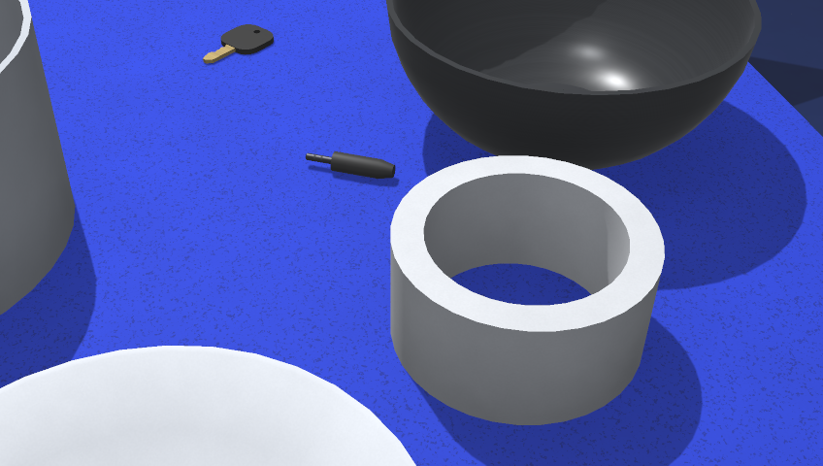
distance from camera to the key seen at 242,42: 56 cm
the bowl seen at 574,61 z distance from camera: 53 cm
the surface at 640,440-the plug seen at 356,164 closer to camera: the surface at 640,440
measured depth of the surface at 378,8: 60 cm
